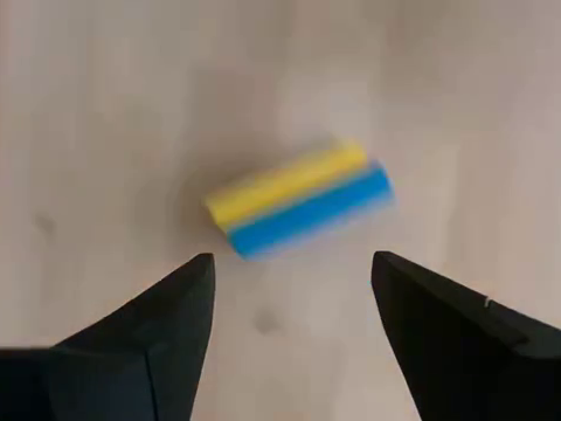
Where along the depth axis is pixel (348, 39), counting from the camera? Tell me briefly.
Its depth is about 19.0 centimetres.
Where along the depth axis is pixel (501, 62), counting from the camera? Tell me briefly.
Its depth is about 19.9 centimetres.
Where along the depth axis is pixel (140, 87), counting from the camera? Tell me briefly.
Its depth is about 18.1 centimetres.
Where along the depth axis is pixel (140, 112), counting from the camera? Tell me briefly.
Its depth is about 18.2 centimetres.
